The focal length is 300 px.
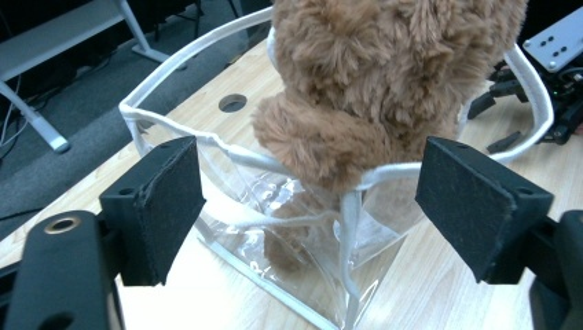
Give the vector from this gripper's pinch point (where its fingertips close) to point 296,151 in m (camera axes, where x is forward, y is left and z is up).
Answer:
(0.040, 0.002, 0.002)

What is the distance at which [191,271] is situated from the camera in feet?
1.095

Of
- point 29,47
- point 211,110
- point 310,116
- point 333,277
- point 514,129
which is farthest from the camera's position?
point 29,47

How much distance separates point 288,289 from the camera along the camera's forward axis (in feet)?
1.023

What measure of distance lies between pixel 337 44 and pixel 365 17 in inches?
0.63

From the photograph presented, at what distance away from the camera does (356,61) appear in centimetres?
13.8

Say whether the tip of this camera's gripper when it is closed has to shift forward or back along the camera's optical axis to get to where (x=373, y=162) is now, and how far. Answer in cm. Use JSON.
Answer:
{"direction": "forward", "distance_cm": 4.4}

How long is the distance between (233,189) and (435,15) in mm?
319

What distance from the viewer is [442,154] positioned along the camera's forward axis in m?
0.092

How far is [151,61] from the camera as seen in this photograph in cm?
188.2

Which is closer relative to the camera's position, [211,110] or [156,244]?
[156,244]

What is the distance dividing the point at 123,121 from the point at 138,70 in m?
0.469

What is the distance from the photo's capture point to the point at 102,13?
5.427 ft

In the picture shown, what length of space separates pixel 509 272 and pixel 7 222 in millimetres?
1652

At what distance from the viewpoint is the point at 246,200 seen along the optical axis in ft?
1.266

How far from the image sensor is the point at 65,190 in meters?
1.271

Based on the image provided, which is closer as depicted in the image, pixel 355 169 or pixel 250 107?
pixel 355 169

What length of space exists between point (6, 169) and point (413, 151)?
1.859 m

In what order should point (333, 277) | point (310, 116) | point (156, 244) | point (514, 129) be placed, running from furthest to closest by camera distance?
point (514, 129) > point (333, 277) > point (310, 116) > point (156, 244)

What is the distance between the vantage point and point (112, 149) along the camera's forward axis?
140.7 centimetres

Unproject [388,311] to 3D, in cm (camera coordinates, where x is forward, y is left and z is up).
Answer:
(29.1, -9.5, -14.3)

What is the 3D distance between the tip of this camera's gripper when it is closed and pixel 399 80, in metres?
0.068

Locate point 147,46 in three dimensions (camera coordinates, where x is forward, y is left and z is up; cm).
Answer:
(189.4, 91.9, 76.2)

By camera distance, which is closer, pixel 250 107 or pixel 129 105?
pixel 129 105

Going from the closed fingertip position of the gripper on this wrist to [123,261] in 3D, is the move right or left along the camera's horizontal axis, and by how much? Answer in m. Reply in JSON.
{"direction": "left", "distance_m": 0.046}

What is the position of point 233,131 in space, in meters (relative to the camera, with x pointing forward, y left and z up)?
(0.472, 0.093, 0.054)

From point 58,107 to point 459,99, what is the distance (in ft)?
6.816
